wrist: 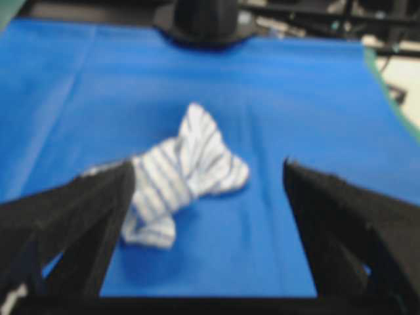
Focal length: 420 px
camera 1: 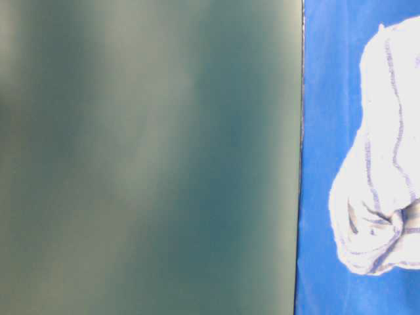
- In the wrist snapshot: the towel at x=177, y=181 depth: 41.3 cm.
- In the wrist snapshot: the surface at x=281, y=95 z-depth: 67.8 cm.
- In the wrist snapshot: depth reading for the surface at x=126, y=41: 78.6 cm.
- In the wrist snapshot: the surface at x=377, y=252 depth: 9.1 cm.
